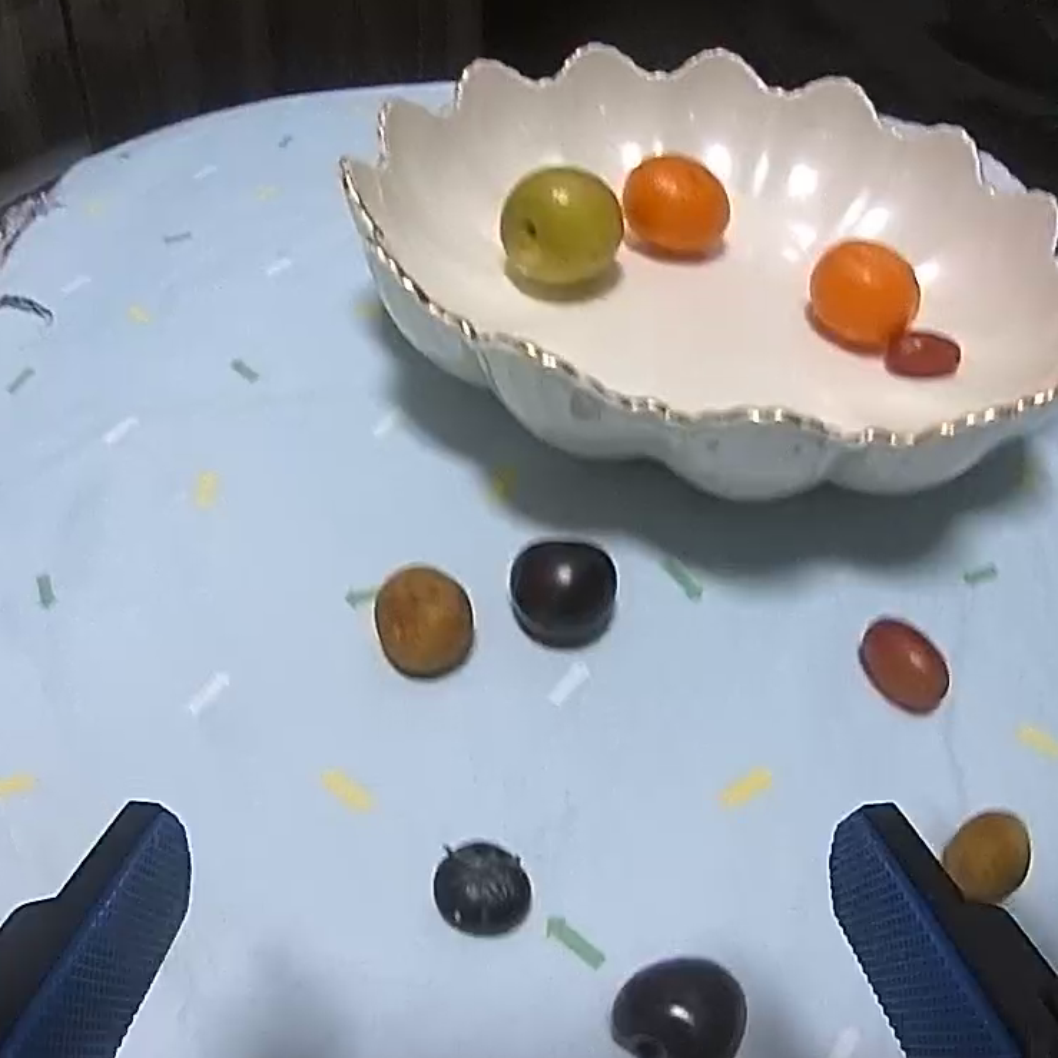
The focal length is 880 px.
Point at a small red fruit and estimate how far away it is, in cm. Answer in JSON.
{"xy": [922, 355], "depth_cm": 29.8}
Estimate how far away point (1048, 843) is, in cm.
19.5
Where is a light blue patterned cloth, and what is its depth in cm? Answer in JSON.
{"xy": [178, 514], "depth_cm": 26.5}
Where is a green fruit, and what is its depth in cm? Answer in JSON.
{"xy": [561, 231], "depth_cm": 30.8}
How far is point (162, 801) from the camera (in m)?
0.204
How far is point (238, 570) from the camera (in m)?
0.252
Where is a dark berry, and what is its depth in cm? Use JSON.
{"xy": [480, 886], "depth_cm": 18.3}
